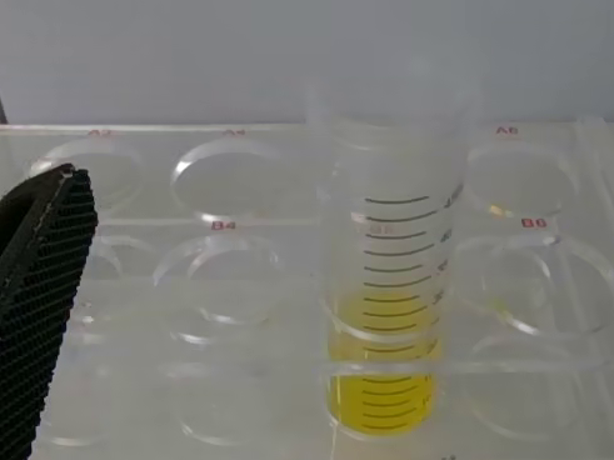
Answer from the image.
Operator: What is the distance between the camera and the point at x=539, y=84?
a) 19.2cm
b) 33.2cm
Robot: b
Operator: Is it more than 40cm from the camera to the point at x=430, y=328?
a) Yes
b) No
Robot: b
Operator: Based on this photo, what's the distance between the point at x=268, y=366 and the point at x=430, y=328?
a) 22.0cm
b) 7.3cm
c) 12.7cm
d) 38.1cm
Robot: b
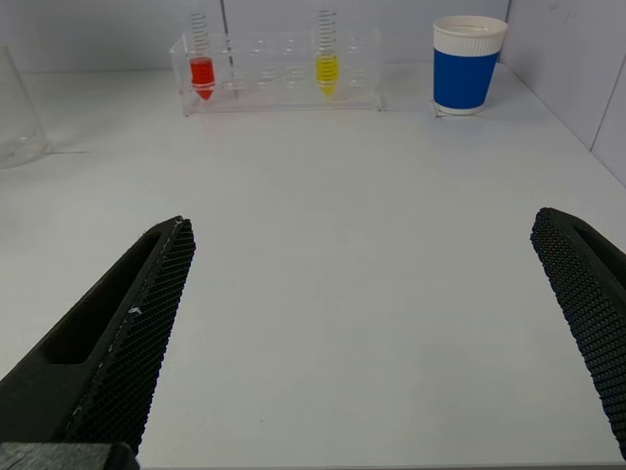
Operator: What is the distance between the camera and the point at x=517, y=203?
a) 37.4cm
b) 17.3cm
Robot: a
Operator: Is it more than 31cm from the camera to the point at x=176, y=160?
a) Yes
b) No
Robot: a
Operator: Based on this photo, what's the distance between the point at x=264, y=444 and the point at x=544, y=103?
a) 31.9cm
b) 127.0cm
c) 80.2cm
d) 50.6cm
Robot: d
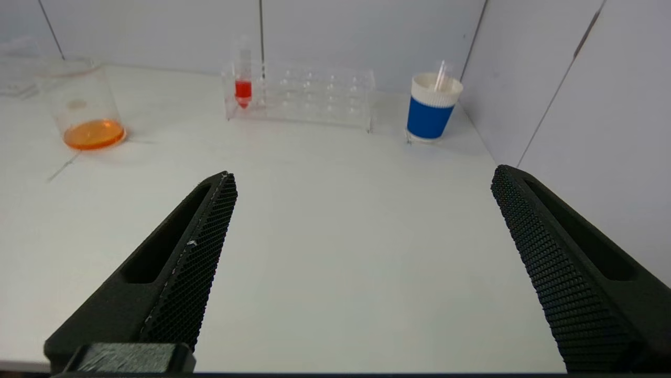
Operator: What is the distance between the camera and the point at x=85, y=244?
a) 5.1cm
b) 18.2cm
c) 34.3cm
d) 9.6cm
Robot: c
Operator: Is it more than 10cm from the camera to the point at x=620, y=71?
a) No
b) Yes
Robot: b
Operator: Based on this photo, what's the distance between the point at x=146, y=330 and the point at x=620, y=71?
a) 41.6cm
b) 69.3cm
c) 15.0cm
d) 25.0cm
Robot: a
